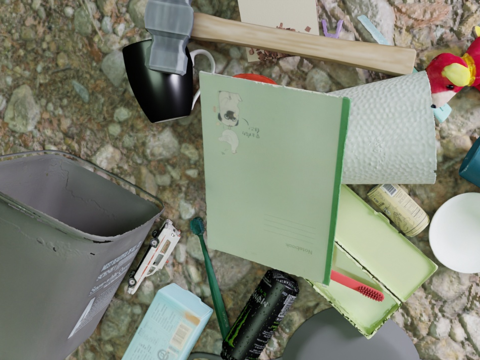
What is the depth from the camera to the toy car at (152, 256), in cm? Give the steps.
Edge pixels: (172, 222), (130, 294)
Actual size across the line of sight: about 12.0 cm
Size in the image = sqrt((172 - 130)^2 + (294 - 222)^2) = 83 px
Focal length: about 460 px
Depth = focal length * actual size / size in the image = 460 * 12.0 / 83 = 66.5 cm
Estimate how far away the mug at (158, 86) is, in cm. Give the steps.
Edge pixels: (125, 69), (215, 69)
Actual size across the line of sight: about 12.2 cm
Size in the image = 215 - 125 = 90 px
Depth = focal length * actual size / size in the image = 460 * 12.2 / 90 = 62.4 cm
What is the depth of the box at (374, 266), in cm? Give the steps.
Edge pixels: (340, 186), (433, 273)
Actual size across the line of sight: about 16.9 cm
Size in the image = sqrt((433 - 340)^2 + (273 - 186)^2) = 127 px
Depth = focal length * actual size / size in the image = 460 * 16.9 / 127 = 61.2 cm
